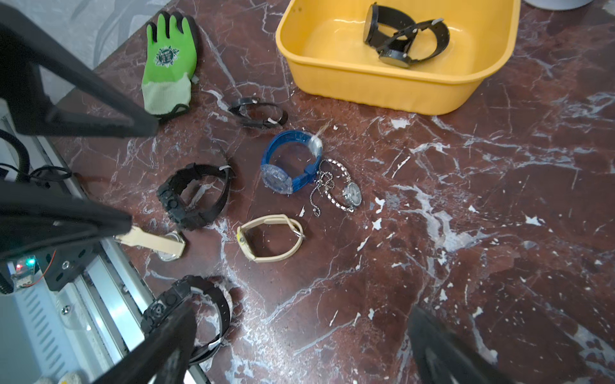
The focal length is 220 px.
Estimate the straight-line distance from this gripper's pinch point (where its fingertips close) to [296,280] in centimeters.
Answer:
13.9

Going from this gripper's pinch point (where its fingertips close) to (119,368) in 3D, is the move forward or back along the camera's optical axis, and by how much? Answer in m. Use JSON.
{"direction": "back", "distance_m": 0.032}

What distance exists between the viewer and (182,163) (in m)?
0.31

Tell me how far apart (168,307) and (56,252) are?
22.2cm

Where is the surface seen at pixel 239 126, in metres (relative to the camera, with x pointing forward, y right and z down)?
(0.315, -0.089, -0.090)

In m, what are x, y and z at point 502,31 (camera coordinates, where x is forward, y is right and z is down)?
(0.219, 0.205, -0.153)

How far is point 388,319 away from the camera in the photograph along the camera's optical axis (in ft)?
0.67

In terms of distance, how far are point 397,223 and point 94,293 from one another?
1.232 ft

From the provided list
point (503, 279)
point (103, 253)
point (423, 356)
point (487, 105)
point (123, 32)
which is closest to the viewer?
point (423, 356)

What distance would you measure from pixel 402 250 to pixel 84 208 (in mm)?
239

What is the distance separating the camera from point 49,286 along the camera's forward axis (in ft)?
0.89

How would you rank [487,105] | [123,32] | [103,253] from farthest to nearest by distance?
[123,32]
[103,253]
[487,105]

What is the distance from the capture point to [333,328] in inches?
8.21

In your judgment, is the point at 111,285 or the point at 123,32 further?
the point at 123,32

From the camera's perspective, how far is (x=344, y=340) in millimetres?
203

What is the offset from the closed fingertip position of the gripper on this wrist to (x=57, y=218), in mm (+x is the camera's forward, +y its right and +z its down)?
(-4, -103, -41)

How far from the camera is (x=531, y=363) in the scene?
175mm

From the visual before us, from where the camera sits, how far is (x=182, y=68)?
0.36 m

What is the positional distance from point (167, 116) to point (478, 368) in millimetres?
409

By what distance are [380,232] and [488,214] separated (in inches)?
4.18

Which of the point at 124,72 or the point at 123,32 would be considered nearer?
the point at 124,72

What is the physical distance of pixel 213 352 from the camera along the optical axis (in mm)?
203

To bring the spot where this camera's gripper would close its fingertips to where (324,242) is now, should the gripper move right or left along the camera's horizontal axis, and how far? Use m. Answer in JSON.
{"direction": "right", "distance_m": 0.026}

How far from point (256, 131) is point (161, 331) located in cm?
26.2

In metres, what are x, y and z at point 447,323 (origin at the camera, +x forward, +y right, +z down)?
(0.193, 0.132, 0.108)

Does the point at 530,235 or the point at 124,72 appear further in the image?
the point at 124,72

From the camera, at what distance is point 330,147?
0.28 m
